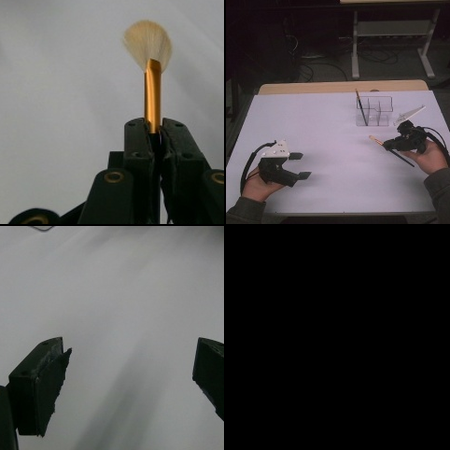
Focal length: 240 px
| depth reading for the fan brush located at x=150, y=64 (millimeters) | 95 |
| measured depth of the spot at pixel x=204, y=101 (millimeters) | 184 |
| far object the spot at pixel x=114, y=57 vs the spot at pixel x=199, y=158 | spot at pixel x=114, y=57 |
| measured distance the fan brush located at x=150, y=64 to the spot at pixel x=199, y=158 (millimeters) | 42 |
